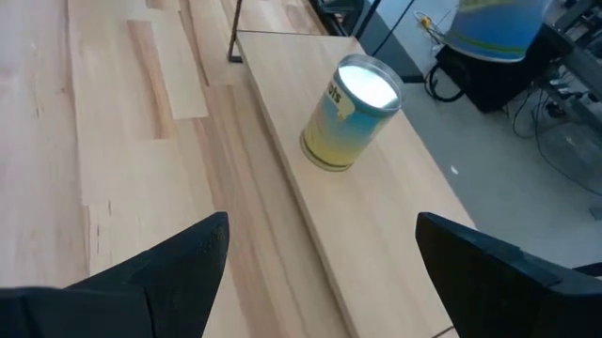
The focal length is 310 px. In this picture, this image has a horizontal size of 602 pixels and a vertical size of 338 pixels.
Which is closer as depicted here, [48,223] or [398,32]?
[48,223]

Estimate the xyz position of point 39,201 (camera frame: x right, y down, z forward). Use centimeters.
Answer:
(-22.5, 2.7, 26.3)

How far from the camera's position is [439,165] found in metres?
1.76

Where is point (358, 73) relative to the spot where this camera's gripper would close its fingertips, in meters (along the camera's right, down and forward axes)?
(0.043, -0.105, 0.161)

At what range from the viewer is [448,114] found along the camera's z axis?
6.833ft

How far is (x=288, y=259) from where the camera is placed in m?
0.31

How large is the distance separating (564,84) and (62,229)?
10.347 feet

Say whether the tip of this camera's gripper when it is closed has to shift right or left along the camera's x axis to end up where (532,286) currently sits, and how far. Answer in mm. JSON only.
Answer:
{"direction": "right", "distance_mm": 37}

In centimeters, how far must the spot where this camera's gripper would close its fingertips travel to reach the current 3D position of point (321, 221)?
18.6

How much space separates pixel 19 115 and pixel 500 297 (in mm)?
400

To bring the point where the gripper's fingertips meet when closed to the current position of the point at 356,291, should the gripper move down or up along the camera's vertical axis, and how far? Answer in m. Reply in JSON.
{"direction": "down", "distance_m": 0.087}

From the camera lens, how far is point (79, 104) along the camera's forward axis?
0.32m

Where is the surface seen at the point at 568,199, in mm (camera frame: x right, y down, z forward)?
(1807, 192, 2019)

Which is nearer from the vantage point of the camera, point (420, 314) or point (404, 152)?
point (420, 314)

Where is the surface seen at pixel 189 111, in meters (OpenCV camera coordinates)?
(-0.130, -0.071, 0.364)

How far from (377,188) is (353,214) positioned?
0.165 ft

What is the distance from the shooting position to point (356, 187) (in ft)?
1.08

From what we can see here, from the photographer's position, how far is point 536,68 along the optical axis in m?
1.99

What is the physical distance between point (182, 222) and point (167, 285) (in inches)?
9.60

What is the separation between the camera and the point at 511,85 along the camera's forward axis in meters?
2.12

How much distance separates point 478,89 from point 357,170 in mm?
2372

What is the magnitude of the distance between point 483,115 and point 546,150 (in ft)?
1.86

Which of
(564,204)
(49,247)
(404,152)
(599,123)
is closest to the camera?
(49,247)

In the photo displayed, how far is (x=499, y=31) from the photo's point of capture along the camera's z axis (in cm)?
23.2

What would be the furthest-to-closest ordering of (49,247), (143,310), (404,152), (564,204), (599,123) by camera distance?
(599,123) > (564,204) > (404,152) > (49,247) > (143,310)

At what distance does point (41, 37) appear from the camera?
1.154 feet

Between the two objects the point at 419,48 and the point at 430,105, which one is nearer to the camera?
the point at 430,105
